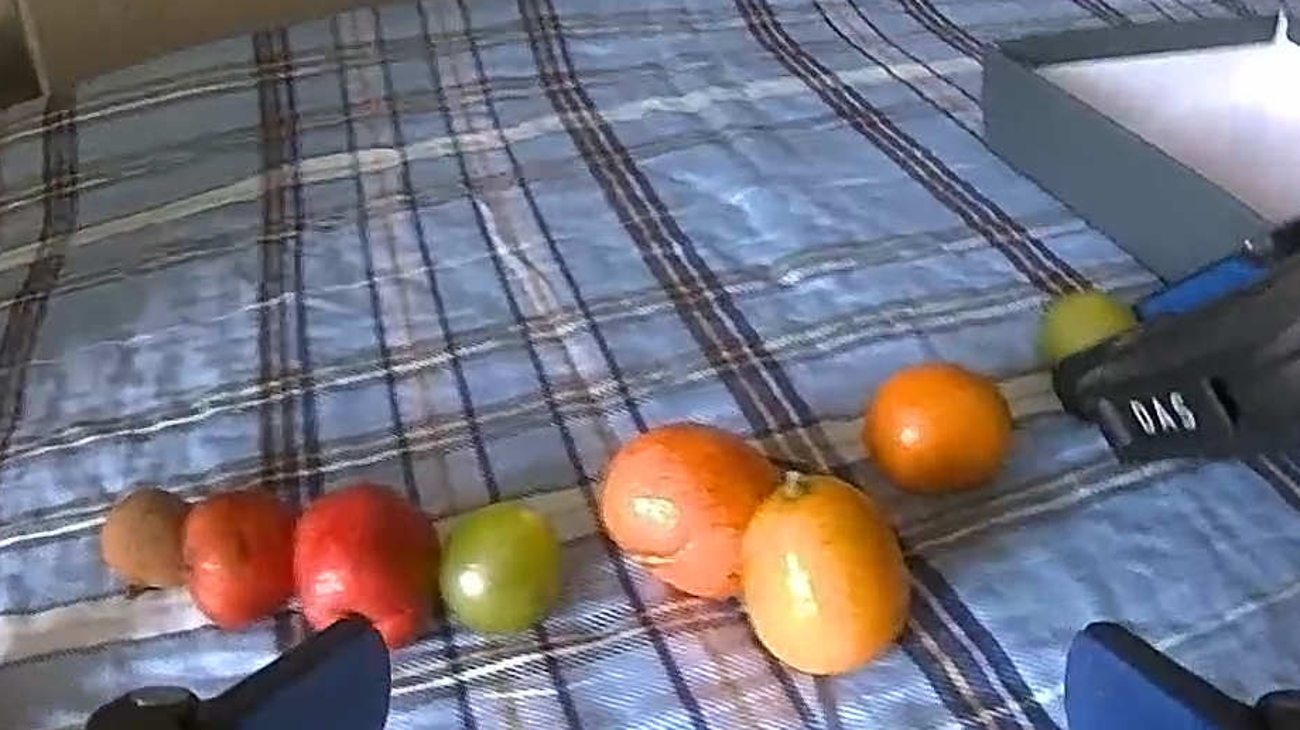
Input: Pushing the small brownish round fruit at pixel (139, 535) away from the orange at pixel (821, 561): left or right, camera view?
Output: left
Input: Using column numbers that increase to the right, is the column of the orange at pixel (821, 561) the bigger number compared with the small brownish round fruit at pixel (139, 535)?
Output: yes
